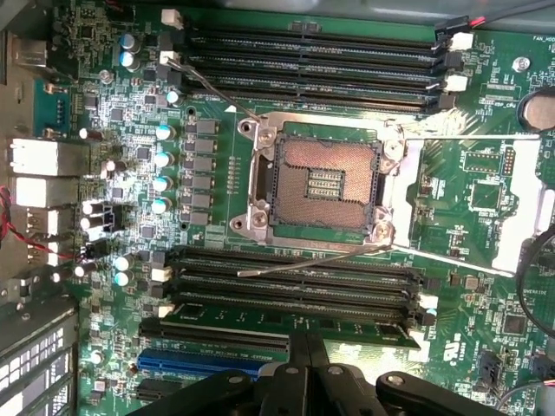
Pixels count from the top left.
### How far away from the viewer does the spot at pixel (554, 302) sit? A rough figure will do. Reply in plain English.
20 cm.

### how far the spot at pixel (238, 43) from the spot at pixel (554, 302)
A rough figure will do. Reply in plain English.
I get 24 cm.

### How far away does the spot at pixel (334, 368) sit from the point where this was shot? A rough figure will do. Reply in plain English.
Its depth is about 10 cm.

